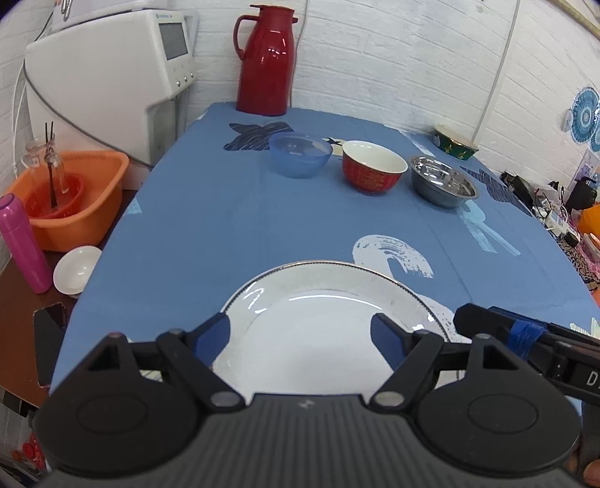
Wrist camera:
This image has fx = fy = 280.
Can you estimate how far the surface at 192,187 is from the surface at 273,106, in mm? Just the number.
399

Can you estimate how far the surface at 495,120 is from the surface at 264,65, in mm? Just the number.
826

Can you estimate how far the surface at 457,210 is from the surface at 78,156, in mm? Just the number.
858

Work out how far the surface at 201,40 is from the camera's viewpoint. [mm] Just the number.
559

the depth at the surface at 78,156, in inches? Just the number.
19.1

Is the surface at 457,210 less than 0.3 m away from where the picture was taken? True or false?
False.

